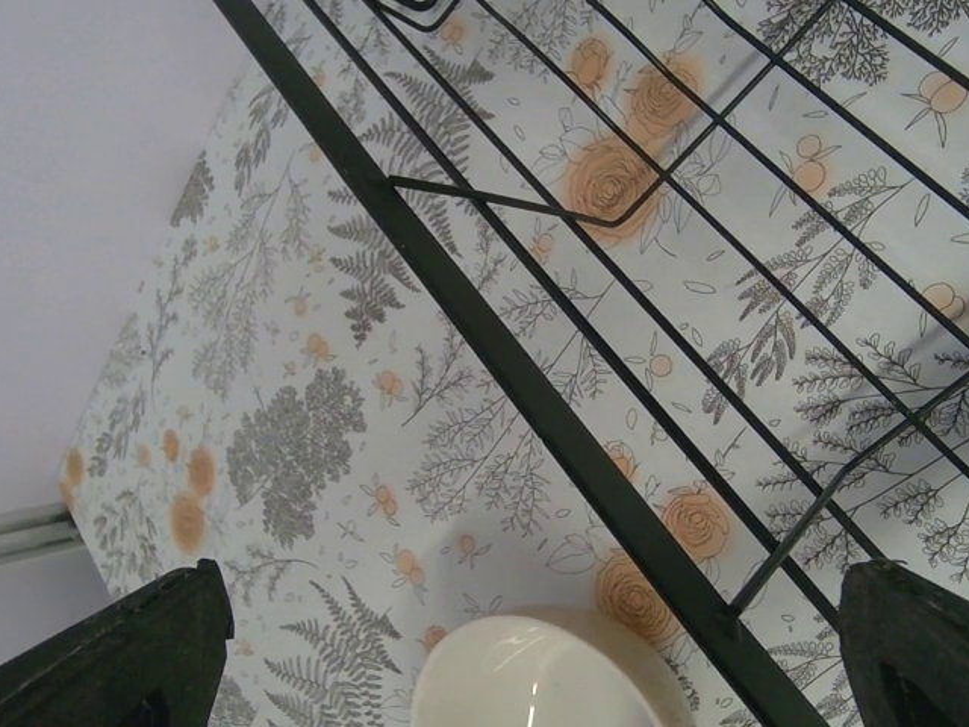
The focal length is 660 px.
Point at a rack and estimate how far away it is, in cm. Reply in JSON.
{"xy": [709, 614], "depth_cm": 10.5}
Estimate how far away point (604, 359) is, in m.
0.281
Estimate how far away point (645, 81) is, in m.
0.269
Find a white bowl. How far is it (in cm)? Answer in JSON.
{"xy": [539, 667], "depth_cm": 28.0}
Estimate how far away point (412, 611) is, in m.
0.340
